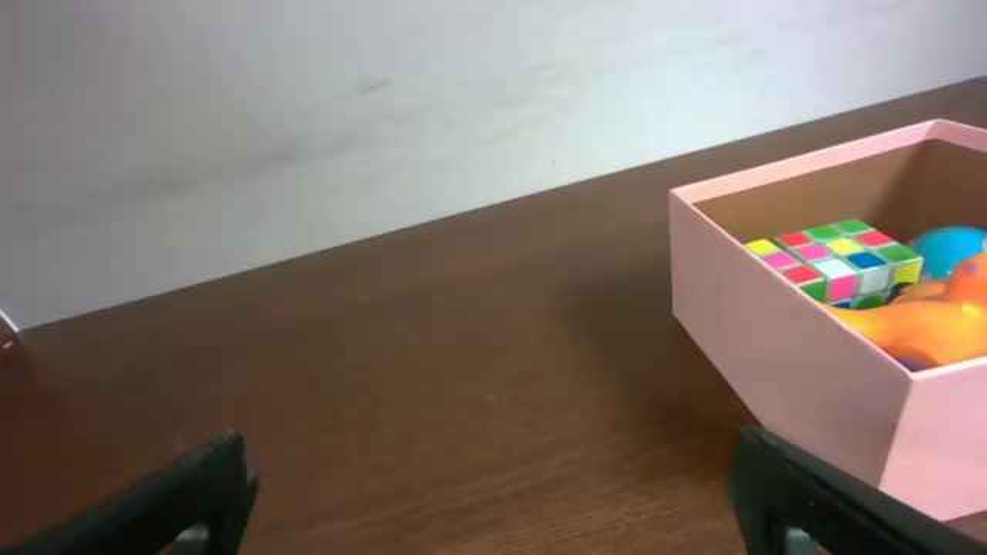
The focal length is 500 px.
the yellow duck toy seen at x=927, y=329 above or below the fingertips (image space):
Above.
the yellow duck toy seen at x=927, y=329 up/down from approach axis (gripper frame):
3.5 centimetres down.
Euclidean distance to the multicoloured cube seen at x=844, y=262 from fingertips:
29.2 centimetres.
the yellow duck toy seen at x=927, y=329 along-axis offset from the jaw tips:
10.2 centimetres.
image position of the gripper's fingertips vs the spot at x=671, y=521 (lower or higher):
Higher.
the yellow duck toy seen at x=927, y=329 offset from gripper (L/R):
17.7 centimetres right.
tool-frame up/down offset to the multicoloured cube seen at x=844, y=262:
4.9 centimetres down.
